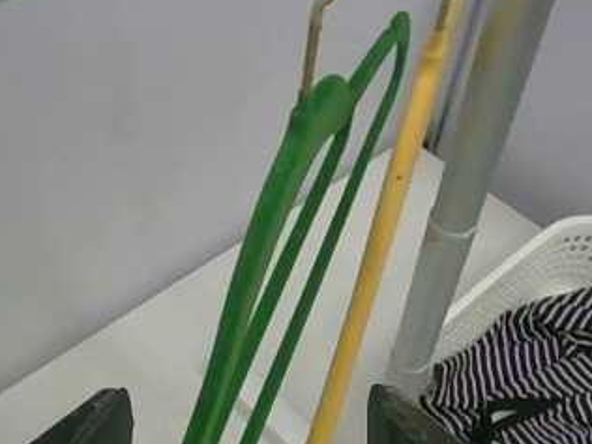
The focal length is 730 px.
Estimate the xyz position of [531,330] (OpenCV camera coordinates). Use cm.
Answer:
(22.8, 10.7, 72.2)

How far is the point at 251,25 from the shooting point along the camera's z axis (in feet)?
2.15

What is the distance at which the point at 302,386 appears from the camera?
2.263 ft

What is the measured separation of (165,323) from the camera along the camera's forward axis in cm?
72.9

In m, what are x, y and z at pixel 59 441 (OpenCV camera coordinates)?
(-0.036, 0.033, 0.106)

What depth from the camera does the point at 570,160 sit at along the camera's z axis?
857 millimetres

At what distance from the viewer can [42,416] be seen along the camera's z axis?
64.3 centimetres

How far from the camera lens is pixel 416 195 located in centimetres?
89.4

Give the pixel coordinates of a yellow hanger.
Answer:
(353, 330)

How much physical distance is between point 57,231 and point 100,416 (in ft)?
1.71

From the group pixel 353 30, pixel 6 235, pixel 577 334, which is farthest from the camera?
pixel 353 30

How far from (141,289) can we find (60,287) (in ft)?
0.35

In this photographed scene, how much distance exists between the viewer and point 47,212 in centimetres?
59.1

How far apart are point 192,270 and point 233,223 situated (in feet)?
0.22

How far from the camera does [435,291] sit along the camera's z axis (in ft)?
1.18

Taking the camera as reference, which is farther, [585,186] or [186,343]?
[585,186]

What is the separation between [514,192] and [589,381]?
0.32 metres

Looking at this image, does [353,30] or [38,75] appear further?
[353,30]
